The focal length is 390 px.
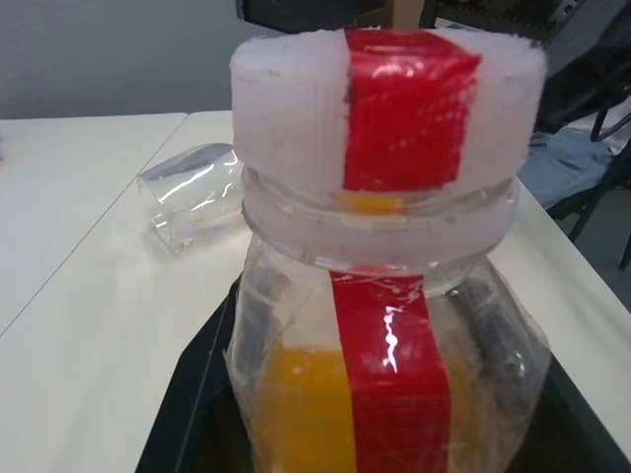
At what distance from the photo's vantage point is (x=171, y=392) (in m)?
0.062

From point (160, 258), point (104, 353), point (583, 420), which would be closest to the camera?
point (583, 420)

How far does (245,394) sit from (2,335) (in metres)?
0.271

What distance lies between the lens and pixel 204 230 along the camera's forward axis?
33.3 cm

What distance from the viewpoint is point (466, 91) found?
2.43 inches

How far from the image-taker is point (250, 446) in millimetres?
65

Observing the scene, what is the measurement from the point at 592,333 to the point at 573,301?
0.088ft

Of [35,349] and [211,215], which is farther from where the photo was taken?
[211,215]

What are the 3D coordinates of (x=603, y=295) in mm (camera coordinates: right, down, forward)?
(190, 38, 256)

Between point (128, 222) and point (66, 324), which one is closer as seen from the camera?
point (66, 324)

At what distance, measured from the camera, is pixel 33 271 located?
30.3 centimetres

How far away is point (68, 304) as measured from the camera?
27.1 cm

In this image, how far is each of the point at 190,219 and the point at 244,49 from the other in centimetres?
26.9

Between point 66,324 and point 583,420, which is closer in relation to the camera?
point 583,420

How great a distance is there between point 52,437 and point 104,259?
14.8 centimetres

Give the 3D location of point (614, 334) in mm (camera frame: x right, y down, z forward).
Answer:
(178, 57, 231)

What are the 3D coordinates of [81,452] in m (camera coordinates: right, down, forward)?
(-0.114, 0.104, 0.186)

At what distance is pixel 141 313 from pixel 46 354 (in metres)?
0.057

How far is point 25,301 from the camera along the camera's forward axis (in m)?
0.276

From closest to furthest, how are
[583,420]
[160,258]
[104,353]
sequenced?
1. [583,420]
2. [104,353]
3. [160,258]

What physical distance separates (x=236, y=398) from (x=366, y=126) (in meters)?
0.049

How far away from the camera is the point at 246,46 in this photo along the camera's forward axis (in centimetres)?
6.9

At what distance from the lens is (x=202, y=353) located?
67mm
